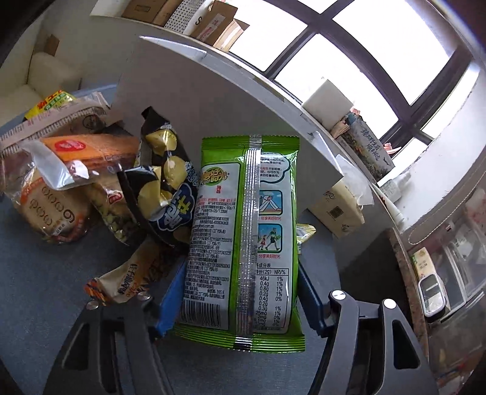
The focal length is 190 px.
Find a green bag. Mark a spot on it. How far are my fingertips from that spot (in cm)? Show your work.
Where the fingertips would meet: at (241, 261), depth ~ 12.9 cm
Green bag: at (240, 288), depth ~ 8.8 cm
Ahead = object depth - fingertip depth = 8.8 - 12.9 = -4.1 cm
Right of the fingertips ~ -0.1 cm
Down from the fingertips ~ 0.3 cm
Distance = sqrt(ahead**2 + right**2 + down**2) = sqrt((-4.1)**2 + (-0.1)**2 + 0.3**2) = 4.1 cm
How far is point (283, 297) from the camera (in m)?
0.084
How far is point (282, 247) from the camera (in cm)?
9.5
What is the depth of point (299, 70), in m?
0.721
